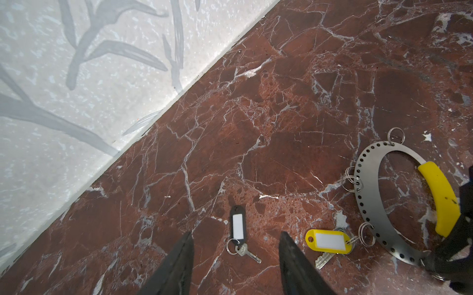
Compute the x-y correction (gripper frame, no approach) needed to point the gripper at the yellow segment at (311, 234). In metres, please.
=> Right by 0.095 m, down by 0.095 m
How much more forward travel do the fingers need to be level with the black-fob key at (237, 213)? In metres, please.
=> About 0.112 m
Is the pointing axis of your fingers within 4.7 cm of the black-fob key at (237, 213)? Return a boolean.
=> False
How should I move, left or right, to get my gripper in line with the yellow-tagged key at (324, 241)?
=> Right
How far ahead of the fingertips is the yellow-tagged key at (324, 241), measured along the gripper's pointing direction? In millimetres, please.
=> About 66 mm
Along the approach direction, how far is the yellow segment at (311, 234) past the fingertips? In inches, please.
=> About 3.0 in
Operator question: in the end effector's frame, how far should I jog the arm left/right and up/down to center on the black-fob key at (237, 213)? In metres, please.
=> Right by 0.004 m, down by 0.100 m
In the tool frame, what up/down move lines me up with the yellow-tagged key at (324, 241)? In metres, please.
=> Down by 0.095 m
